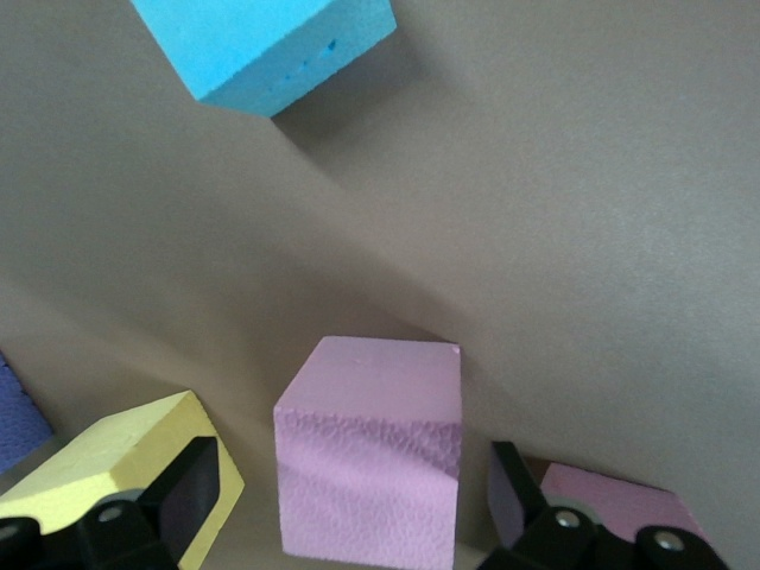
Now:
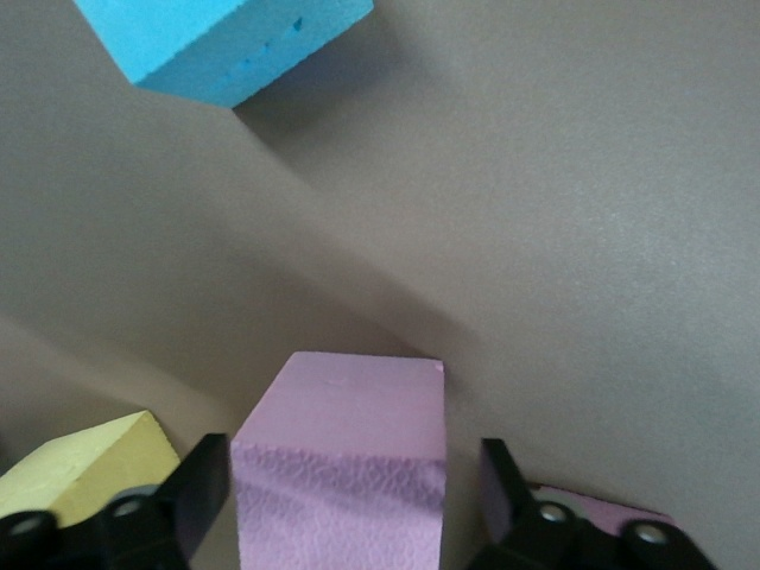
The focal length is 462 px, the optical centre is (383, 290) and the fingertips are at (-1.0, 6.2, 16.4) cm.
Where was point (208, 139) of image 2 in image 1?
[249, 145]
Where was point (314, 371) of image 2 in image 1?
[342, 352]
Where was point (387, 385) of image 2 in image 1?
[408, 363]
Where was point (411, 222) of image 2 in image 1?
[430, 218]
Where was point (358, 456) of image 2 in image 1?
[384, 420]
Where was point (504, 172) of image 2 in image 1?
[514, 172]
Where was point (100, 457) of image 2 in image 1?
[152, 429]
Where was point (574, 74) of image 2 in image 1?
[577, 82]
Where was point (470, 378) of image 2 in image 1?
[484, 360]
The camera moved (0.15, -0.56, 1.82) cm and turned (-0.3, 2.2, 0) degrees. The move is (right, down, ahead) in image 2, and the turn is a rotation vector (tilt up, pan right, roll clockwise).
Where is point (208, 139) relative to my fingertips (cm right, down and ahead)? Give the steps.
In image 1: (249, 145)
Lens distortion: small
Corrected for the turn = (249, 145) rotated by (0.3, -2.2, 0) degrees = (229, 141)
Disparity in x = 229 - 208 = 21 px
Pixels from centre = 229 - 383 = -154 px
Depth = (focal length * move right - pixels from centre * move ahead) / disparity = (462 * 0.15 - (-154) * 1.82) / 21 = (69.3 - (-280.28)) / 21 = 349.58 / 21 = 16.6 cm
Right of the camera = (x - centre x) * depth / focal length = (208 - 383) * 16.6 / 462 = -6.3 cm
Down from the camera = (y - centre y) * depth / focal length = (139 - 290) * 16.6 / 462 = -5.4 cm
From the fingertips = (right, down, depth) - fingertips = (-6.3, -5.4, 16.6) - (-1.0, 6.2, 16.4) = (-5.3, -11.6, 0.2) cm
Would closing now pinch that exact spot? no
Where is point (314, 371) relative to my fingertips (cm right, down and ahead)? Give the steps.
In image 1: (342, 352)
Lens distortion: small
Corrected for the turn = (342, 352) rotated by (0.3, -2.2, 0) degrees = (324, 350)
Disparity in y = 350 - 371 = -21 px
Pixels from centre = 350 - 290 = 60 px
Depth = (focal length * move down - pixels from centre * move ahead) / disparity = (462 * (-0.56) - 60 * 1.82) / (-21) = (-258.72 - 109.2) / (-21) = -367.92 / (-21) = 17.5 cm
Right of the camera = (x - centre x) * depth / focal length = (314 - 383) * 17.5 / 462 = -2.6 cm
Down from the camera = (y - centre y) * depth / focal length = (371 - 290) * 17.5 / 462 = 3.1 cm
From the fingertips = (right, down, depth) - fingertips = (-2.6, 3.1, 17.5) - (-1.0, 6.2, 16.4) = (-1.6, -3.1, 1.1) cm
Would closing now pinch that exact spot? no
